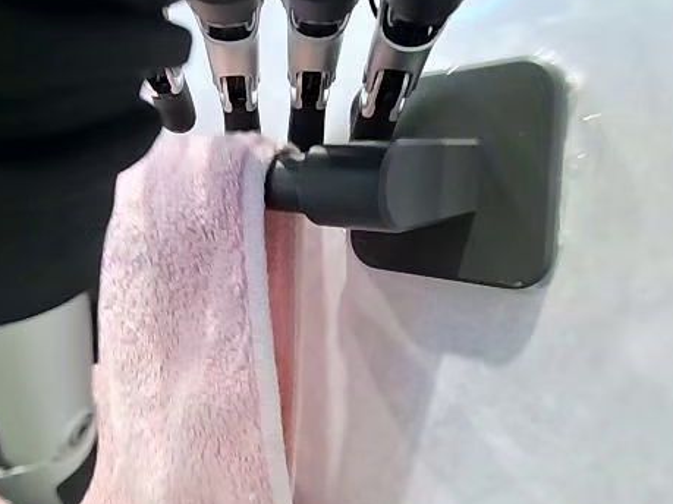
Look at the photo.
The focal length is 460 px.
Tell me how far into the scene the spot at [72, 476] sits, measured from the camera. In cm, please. I'd say 7.5 centimetres.
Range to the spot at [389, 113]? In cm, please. The depth is 15.2 centimetres.
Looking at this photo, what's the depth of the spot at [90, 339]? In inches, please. That's 2.8 inches.
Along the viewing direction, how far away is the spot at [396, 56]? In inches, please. Approximately 5.2 inches.
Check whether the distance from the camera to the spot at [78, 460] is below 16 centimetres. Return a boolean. true
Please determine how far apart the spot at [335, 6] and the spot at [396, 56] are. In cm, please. approx 2.2 centimetres
